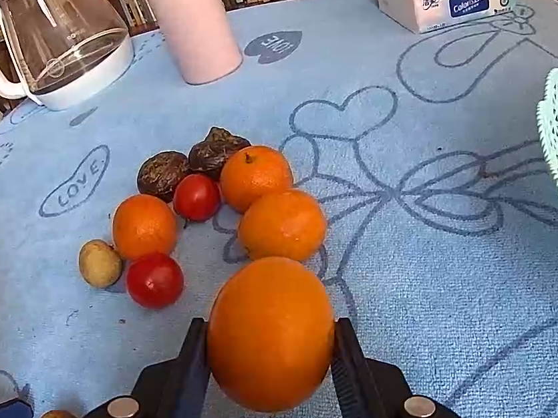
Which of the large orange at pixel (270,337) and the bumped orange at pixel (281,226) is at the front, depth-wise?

the large orange

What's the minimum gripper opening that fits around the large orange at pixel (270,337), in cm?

3.5 centimeters

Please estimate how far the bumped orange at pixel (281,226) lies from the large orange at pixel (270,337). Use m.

0.088 meters

